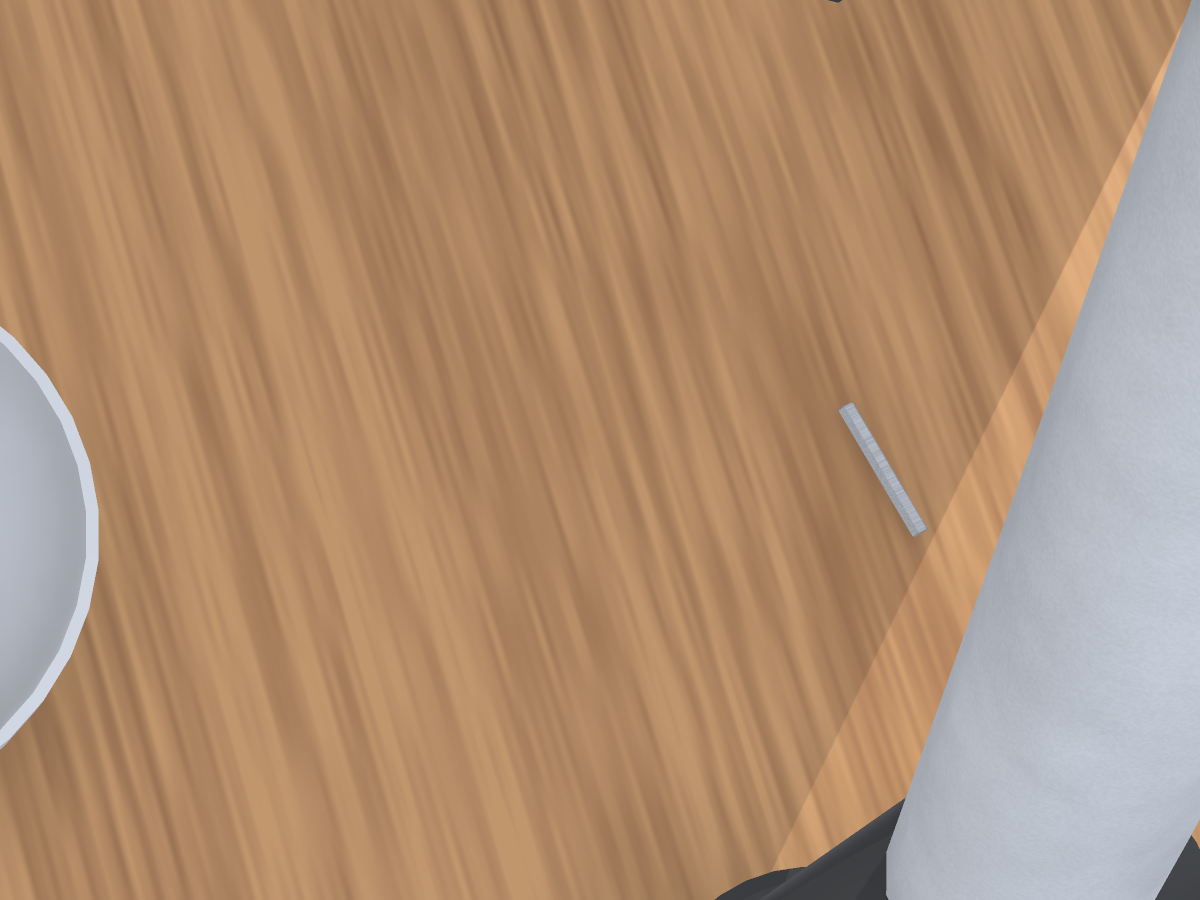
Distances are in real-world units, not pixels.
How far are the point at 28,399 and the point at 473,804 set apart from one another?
0.501 ft

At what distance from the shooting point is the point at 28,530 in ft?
2.683

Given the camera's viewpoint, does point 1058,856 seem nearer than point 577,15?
Yes

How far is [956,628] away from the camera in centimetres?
88.2

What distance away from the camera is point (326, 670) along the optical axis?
0.845 m

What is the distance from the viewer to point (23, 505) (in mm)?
819

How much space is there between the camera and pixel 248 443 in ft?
2.825

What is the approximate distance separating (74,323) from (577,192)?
0.142 m

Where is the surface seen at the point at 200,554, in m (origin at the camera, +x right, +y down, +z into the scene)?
(-0.103, 0.027, 0.849)

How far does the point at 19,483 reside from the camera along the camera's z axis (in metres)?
0.819

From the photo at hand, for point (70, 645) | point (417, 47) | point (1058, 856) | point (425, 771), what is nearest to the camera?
point (1058, 856)

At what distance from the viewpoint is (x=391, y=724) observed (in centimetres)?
84.4

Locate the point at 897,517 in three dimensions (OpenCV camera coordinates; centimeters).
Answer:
(8.0, 1.8, 88.9)

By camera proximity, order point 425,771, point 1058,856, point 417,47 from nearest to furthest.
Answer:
point 1058,856, point 425,771, point 417,47

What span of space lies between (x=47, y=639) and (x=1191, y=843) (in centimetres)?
28.9

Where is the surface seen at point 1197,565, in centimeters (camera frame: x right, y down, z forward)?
(8.7, 1.7, 47.9)

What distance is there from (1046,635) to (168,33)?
17.42 inches

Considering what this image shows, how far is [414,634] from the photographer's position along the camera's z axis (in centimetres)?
85.3

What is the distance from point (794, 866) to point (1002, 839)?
0.275 metres

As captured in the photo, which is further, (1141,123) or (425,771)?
(1141,123)

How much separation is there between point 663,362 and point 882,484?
0.067 meters

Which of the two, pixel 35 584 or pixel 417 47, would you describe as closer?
pixel 35 584

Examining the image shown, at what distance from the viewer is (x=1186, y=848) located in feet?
2.163
